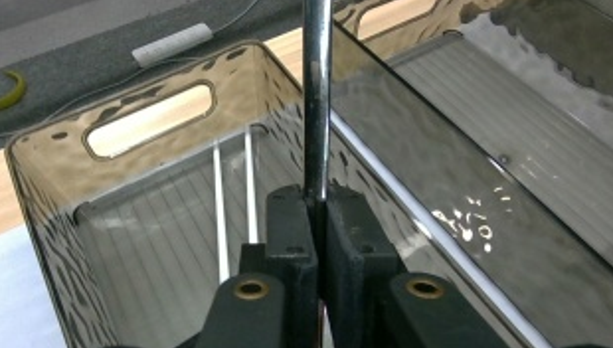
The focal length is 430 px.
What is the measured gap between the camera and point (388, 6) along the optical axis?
12.82 inches

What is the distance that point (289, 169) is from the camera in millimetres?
300

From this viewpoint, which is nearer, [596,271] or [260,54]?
[596,271]

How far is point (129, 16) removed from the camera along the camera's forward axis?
149.2cm

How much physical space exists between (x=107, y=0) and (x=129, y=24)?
180 millimetres

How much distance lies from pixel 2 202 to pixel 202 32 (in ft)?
4.079

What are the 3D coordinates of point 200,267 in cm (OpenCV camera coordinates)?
(-6.5, 5.7, 25.6)

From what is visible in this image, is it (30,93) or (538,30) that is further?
(30,93)

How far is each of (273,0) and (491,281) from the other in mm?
1491

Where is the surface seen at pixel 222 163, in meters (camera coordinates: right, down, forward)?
(-0.060, -0.008, 0.301)

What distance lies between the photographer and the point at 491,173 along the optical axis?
0.724 feet

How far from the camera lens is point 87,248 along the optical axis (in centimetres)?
26.0

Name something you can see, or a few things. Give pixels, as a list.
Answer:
- bin [44, 210]
- rod [315, 72]

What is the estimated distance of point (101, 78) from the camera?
1.310 metres

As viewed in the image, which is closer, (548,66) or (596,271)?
(596,271)

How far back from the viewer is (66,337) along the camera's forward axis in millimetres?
159

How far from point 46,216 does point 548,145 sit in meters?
0.332

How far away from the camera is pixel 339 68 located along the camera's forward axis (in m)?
0.300
